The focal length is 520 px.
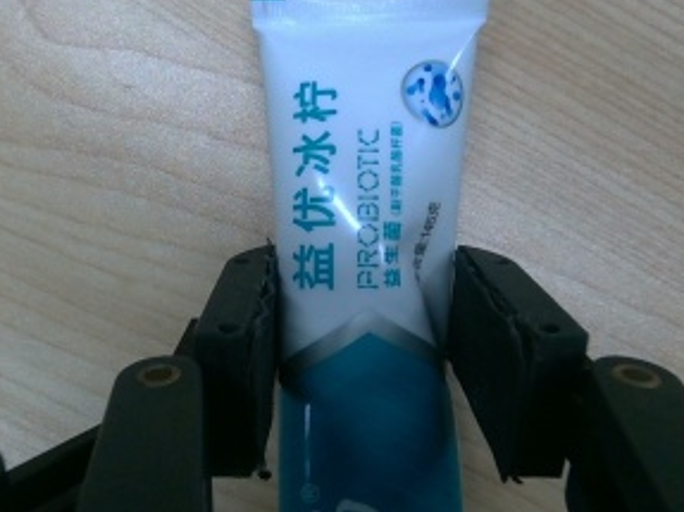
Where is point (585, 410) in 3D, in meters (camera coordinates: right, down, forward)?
(0.032, 0.020, 0.069)

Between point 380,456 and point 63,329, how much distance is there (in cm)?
7.3

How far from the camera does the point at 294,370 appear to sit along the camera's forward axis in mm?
85

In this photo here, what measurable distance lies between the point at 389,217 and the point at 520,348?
2.8 centimetres

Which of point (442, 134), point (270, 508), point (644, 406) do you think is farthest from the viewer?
point (270, 508)

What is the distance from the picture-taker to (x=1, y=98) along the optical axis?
10.7 cm

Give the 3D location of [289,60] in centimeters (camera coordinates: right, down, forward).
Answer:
(-0.8, -3.1, 8.2)

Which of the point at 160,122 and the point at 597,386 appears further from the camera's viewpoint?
the point at 160,122

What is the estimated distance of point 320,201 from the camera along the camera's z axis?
0.272 feet

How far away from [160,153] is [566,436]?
92 mm

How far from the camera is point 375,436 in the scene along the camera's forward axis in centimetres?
8.3

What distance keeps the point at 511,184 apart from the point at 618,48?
0.123 ft

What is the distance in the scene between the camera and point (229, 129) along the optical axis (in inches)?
4.31

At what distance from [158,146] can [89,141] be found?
0.015 meters

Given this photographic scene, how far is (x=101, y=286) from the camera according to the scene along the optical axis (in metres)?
0.109

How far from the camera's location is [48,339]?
108mm

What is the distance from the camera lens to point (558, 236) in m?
0.113

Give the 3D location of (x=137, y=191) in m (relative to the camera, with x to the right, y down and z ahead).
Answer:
(-0.044, -0.014, 0.109)

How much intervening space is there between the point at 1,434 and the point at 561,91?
142 millimetres

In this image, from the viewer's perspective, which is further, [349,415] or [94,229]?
[94,229]

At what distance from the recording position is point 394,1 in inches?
3.29

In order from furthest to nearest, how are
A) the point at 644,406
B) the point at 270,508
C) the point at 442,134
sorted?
1. the point at 270,508
2. the point at 442,134
3. the point at 644,406

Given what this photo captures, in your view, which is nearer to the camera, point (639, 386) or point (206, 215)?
point (639, 386)
